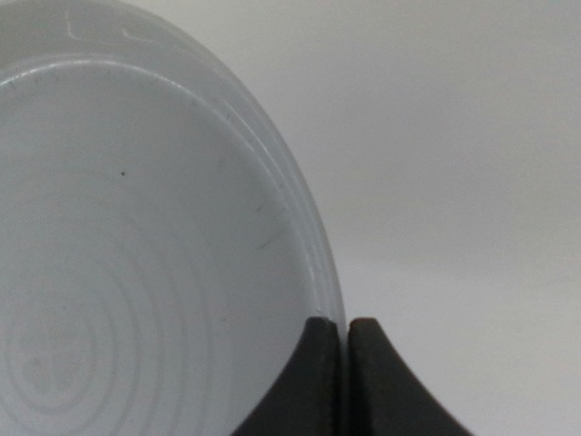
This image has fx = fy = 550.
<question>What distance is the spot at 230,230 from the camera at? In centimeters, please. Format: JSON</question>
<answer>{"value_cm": 14.7}</answer>
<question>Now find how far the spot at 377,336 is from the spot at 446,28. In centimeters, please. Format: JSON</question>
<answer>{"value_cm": 20.6}</answer>
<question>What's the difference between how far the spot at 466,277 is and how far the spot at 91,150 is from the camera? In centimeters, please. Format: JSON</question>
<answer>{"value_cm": 8.4}</answer>
